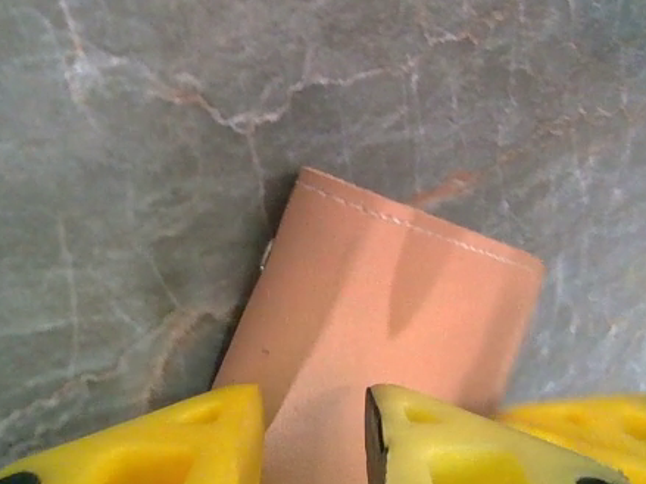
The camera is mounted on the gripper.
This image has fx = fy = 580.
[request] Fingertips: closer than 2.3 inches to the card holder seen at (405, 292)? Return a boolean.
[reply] true
